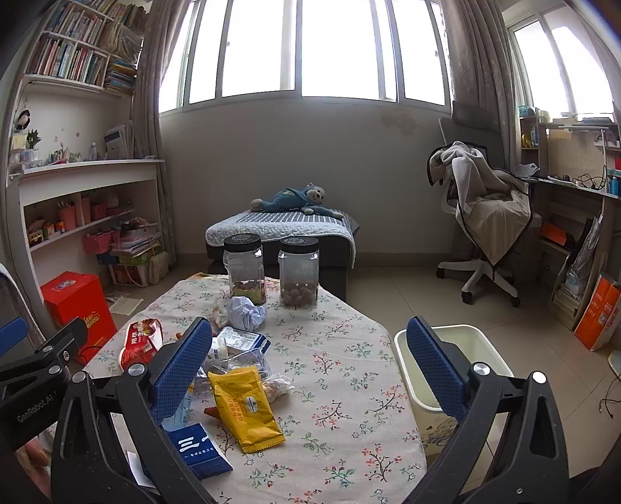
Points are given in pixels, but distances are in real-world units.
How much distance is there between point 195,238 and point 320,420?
144.9 cm

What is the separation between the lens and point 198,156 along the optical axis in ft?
4.223

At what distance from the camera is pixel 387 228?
1.431 meters

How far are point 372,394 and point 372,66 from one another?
1.674 metres

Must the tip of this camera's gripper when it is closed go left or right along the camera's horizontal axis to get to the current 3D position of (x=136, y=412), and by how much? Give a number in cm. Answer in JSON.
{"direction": "left", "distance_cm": 5.1}

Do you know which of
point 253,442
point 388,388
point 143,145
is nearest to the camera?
point 253,442

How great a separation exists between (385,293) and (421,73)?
4.727 feet

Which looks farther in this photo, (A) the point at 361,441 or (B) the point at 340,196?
(B) the point at 340,196

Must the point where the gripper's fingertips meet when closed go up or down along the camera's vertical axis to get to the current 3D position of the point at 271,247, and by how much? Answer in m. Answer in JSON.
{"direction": "up", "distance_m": 0.059}

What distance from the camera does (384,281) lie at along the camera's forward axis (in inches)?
50.36

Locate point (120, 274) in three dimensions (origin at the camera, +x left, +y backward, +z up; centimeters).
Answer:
(120.1, -115.4, -13.1)

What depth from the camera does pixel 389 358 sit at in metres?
0.391

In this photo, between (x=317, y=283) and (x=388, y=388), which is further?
(x=317, y=283)

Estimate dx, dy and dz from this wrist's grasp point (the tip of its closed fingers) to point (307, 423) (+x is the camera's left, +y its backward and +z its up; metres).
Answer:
(0.006, -0.140, -0.197)

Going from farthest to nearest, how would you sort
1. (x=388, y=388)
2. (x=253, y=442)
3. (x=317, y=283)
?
1. (x=317, y=283)
2. (x=388, y=388)
3. (x=253, y=442)

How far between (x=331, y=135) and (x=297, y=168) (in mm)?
280

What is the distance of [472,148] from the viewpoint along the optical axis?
38.65 inches

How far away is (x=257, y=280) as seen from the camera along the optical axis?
56.5 centimetres

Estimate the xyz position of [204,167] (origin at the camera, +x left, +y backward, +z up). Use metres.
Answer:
(0.655, -1.311, 0.535)

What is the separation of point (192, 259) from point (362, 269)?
1.119 meters

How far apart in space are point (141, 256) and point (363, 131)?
4.829 ft

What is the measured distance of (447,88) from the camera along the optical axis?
113.5cm

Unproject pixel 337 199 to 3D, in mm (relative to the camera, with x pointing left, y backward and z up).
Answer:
(-158, -1378, 317)

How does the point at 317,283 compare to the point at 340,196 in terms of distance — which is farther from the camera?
the point at 340,196

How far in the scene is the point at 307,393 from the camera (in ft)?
1.070

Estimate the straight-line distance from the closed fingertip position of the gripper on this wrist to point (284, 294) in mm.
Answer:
458

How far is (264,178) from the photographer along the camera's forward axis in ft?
4.396
